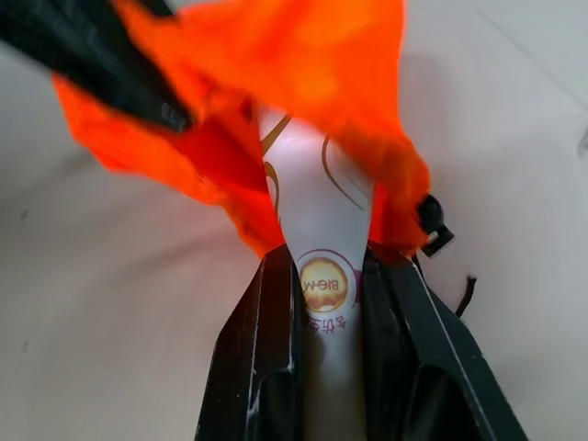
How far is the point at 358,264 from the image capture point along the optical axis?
73 mm

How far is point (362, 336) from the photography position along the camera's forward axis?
0.229ft

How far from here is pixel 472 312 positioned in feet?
0.480

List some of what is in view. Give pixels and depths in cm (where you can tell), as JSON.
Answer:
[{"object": "white tube", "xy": [323, 220], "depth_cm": 7.3}, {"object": "orange pouch", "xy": [275, 83]}]

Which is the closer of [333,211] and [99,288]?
[333,211]

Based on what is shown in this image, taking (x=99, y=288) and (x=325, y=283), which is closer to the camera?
(x=325, y=283)

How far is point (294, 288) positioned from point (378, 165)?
1.33 inches

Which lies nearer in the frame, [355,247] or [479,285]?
[355,247]

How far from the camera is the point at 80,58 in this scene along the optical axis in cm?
7.3

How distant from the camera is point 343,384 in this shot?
6.7 centimetres

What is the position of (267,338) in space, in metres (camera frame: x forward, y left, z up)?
(0.060, 0.003, -0.020)

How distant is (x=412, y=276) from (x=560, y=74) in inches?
8.64

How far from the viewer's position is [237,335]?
6.2 centimetres

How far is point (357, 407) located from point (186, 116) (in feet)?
0.222

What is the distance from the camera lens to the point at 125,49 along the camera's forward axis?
74 millimetres

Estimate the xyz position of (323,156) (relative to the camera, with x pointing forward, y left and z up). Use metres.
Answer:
(0.075, -0.007, 0.013)

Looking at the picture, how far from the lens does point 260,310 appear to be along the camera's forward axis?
6.5cm
